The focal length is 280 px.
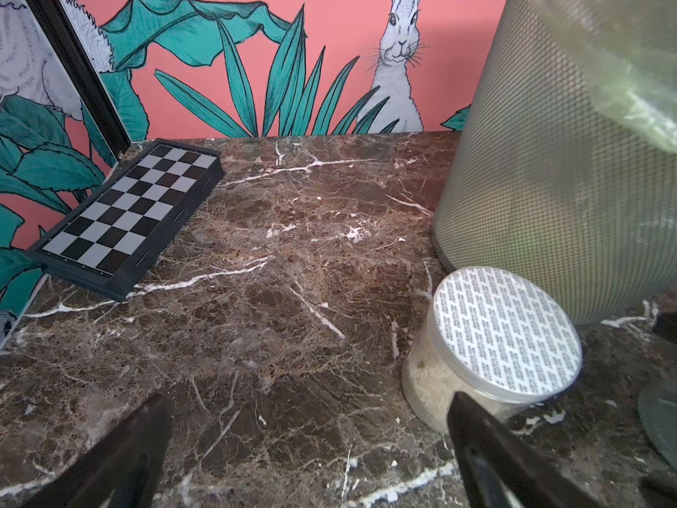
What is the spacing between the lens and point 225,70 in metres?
0.47

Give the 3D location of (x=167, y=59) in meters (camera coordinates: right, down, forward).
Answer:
(-0.289, -0.309, 0.443)

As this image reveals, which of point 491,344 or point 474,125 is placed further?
point 474,125

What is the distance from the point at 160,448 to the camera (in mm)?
85

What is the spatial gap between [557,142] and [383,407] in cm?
24.2

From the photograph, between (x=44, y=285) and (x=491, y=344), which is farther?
(x=44, y=285)

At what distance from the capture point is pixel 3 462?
213 mm

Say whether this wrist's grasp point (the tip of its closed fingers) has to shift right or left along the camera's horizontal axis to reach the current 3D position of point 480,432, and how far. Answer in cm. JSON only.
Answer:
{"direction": "right", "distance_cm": 5.0}

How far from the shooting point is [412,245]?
1.292ft

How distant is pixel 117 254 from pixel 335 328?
0.26 meters

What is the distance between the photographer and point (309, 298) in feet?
1.09

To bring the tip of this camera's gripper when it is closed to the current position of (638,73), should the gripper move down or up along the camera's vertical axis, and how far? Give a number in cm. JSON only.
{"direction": "up", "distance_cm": 13.5}

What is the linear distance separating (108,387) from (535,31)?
17.48 inches

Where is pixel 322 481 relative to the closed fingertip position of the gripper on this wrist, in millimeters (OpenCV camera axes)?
(-3, 124, 138)

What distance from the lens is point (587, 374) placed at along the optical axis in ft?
1.02

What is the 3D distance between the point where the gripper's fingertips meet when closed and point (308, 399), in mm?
191

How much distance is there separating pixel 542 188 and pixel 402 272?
0.533ft

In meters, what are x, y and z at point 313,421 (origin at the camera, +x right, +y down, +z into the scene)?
(-0.024, 0.141, 0.259)

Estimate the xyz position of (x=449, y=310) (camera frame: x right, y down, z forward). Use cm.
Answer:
(7.2, 3.4, 19.8)

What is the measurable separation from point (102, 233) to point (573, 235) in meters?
0.48

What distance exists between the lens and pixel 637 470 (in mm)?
265

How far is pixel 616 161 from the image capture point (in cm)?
20.8

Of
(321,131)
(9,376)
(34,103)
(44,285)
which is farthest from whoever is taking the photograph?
(321,131)

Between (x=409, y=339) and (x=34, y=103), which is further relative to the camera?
(x=34, y=103)

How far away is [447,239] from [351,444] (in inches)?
9.09

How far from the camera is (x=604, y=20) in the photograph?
0.16 metres

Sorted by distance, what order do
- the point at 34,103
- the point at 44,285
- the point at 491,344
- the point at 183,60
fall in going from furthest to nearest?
the point at 183,60 → the point at 34,103 → the point at 44,285 → the point at 491,344
